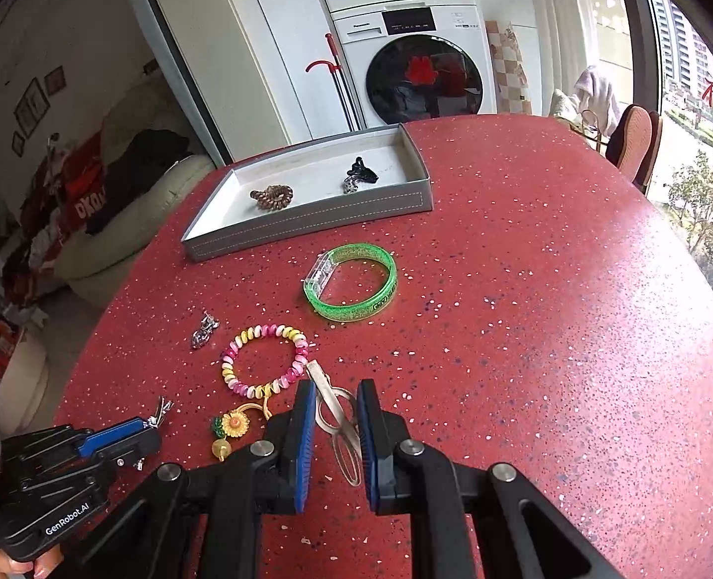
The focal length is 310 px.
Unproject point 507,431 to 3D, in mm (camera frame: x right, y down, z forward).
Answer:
(87, 78, 145)

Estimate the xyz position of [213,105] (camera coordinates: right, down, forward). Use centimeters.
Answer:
(-52.3, -72.0, 92.6)

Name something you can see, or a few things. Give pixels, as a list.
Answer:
- clear beige hair clip (337, 421)
- chair (634, 138)

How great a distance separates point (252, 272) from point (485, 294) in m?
0.220

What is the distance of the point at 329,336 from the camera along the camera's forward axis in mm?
222

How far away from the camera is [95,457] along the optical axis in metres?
0.111

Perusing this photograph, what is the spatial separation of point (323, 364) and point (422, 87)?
128.7 cm

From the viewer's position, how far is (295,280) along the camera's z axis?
0.275 metres

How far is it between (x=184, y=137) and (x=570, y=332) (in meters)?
1.658

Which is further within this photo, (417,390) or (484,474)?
(417,390)

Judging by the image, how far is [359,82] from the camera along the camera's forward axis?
108.0cm

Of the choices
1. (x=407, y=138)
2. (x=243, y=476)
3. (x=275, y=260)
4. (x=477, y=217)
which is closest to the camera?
(x=243, y=476)

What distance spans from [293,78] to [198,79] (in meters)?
0.430

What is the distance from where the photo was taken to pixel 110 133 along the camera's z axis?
1.197 m

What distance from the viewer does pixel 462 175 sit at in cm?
33.8

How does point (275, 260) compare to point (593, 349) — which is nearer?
point (593, 349)

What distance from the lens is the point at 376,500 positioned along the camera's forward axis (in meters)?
0.065

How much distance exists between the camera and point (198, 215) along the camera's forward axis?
36.5cm
